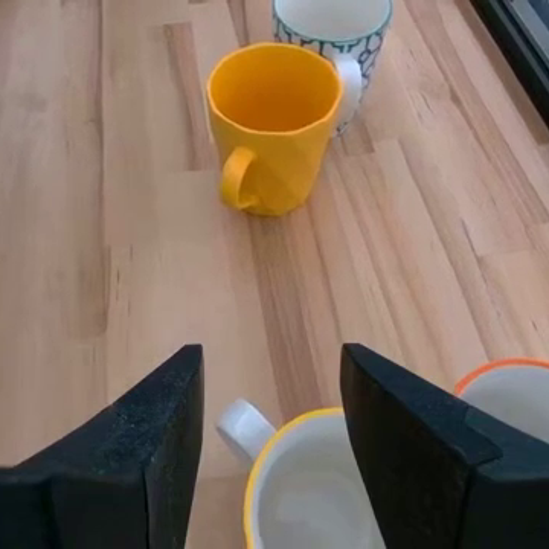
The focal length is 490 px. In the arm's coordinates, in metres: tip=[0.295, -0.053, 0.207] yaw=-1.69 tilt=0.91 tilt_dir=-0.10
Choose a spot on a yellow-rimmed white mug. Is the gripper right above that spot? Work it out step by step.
Yellow-rimmed white mug: at (307, 504)
Going straight down, the gripper lands at: (270, 462)
Offset right in the image ≈ 0.020 m
Offset up in the image ≈ -0.009 m
Image right, in the arm's axes = (cos(yaw), sin(yaw)) = (cos(-1.69), sin(-1.69)) = (-0.119, -0.993)
Image up, in the arm's axes = (-sin(yaw), cos(yaw)) = (0.993, -0.119)
Move = offset right × image right + offset up × image up = 0.020 × (-0.119, -0.993) + (-0.009) × (0.993, -0.119) = (-0.011, -0.019) m
New position = tip + move = (0.295, -0.053) + (-0.011, -0.019) = (0.284, -0.072) m
Length of the move = √((-0.011)² + (-0.019)²) = 0.022 m
Lined up (within 0.02 m)? 0.022 ≥ 0.02, so no
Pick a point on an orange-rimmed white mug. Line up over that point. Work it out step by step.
Orange-rimmed white mug: at (528, 391)
Going straight down, the gripper lands at: (270, 462)
Offset right in the image ≈ 0.120 m
Offset up in the image ≈ 0.032 m
Image right, in the arm's axes = (cos(yaw), sin(yaw)) = (cos(-1.69), sin(-1.69)) = (-0.119, -0.993)
Image up, in the arm's axes = (-sin(yaw), cos(yaw)) = (0.993, -0.119)
Move = offset right × image right + offset up × image up = 0.120 × (-0.119, -0.993) + 0.032 × (0.993, -0.119) = (0.017, -0.123) m
New position = tip + move = (0.295, -0.053) + (0.017, -0.123) = (0.312, -0.176) m
Length of the move = √(0.017² + (-0.123)²) = 0.124 m
Lined up already (within 0.02 m)? 0.124 ≥ 0.02, so no
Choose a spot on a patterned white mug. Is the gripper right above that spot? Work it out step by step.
Patterned white mug: at (337, 28)
Going straight down, the gripper lands at: (270, 462)
Offset right in the image ≈ 0.057 m
Offset up in the image ≈ 0.288 m
Image right, in the arm's axes = (cos(yaw), sin(yaw)) = (cos(-1.69), sin(-1.69)) = (-0.119, -0.993)
Image up, in the arm's axes = (-sin(yaw), cos(yaw)) = (0.993, -0.119)
Move = offset right × image right + offset up × image up = 0.057 × (-0.119, -0.993) + 0.288 × (0.993, -0.119) = (0.279, -0.091) m
New position = tip + move = (0.295, -0.053) + (0.279, -0.091) = (0.574, -0.144) m
Length of the move = √(0.279² + (-0.091)²) = 0.293 m
Lined up (within 0.02 m)? 0.293 ≥ 0.02, so no
